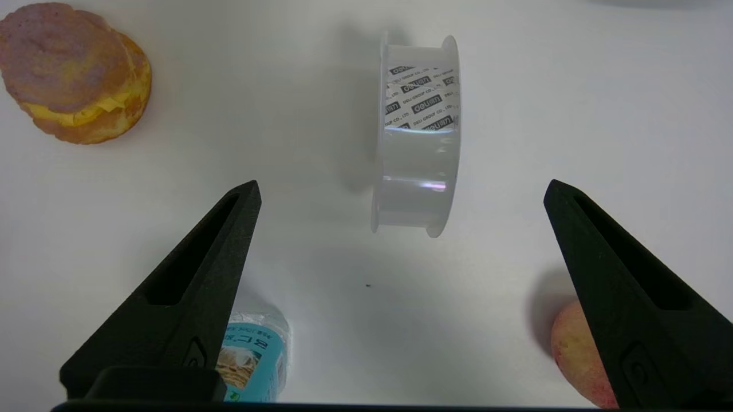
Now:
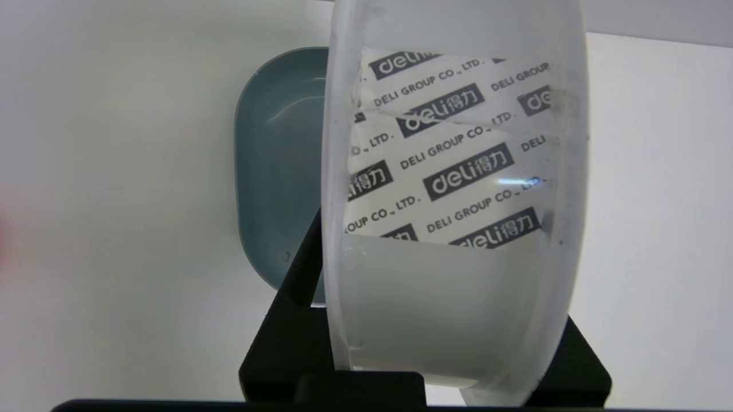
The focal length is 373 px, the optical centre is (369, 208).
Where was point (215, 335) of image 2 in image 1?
[521, 27]
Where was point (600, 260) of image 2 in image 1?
out of view
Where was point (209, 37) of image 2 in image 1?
out of view
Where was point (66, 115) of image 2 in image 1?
out of view
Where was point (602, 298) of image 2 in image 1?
out of view
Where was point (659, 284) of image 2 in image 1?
out of view
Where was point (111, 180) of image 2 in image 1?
out of view
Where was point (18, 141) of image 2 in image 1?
out of view
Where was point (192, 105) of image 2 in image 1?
out of view
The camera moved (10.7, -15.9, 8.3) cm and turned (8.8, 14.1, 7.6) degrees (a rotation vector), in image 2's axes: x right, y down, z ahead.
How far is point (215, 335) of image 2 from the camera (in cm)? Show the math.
In image 1: (521, 27)
Lens distortion: small
With the camera's turn undone = (521, 27) rotated by (-8.8, -14.1, -7.6) degrees = (398, 91)
Parallax in y = 91 - 335 = -244 px
Pixels from centre = 91 - 208 = -117 px
Depth = (focal length * move down - pixels from centre * move ahead) / parallax = (373 * (-15.9) - (-117) * 8.3) / (-244) = (-5930.7 - (-971.1)) / (-244) = -4959.6 / (-244) = 20.3 cm
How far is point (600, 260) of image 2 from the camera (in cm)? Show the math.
In image 1: out of view, so can't triangulate
Depth ~ 26.7 cm
